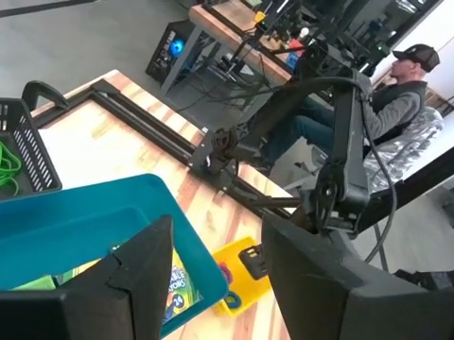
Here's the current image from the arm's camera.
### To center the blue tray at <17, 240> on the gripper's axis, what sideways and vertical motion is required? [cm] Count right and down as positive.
[-20.7, 13.2]

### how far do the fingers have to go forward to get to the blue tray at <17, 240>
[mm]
197

